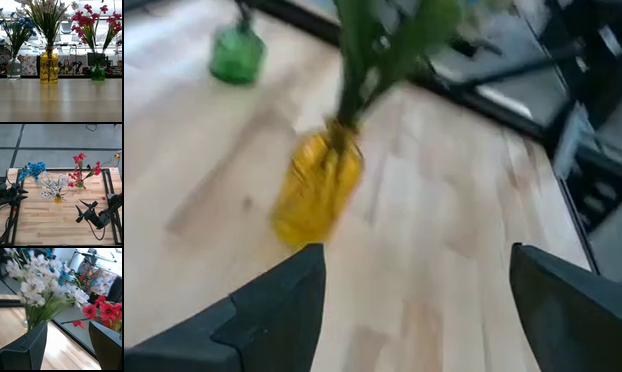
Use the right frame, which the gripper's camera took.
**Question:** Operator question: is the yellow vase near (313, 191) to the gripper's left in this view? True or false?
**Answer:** True

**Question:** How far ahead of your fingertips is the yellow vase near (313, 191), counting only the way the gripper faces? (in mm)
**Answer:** 233 millimetres

